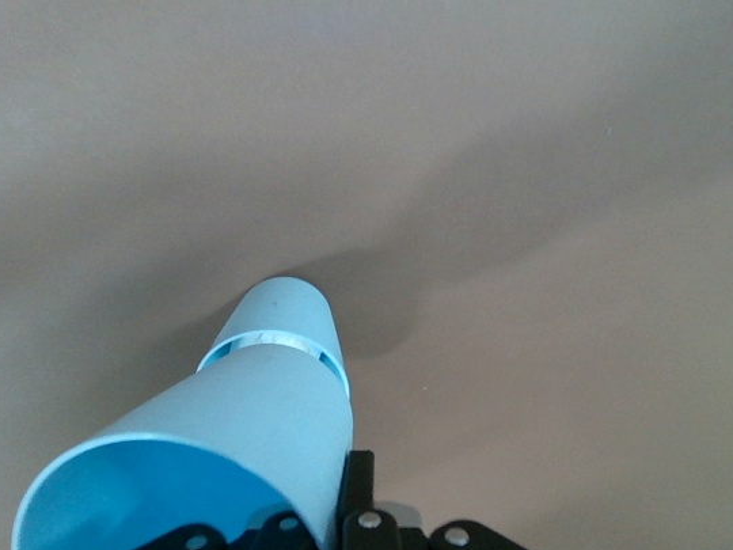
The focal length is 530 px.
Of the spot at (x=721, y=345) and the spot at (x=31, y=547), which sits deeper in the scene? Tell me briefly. It would be the spot at (x=721, y=345).
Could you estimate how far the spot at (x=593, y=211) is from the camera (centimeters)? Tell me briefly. About 31.2 centimeters.
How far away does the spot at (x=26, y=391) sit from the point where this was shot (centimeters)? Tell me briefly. About 33.5 centimeters from the camera.
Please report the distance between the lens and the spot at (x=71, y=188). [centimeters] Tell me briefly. Close to 28.7 centimeters.
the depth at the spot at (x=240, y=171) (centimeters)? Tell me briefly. Roughly 28.9 centimeters from the viewpoint.
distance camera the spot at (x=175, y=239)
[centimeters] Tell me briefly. The spot at (x=175, y=239) sits about 30.2 centimeters away.
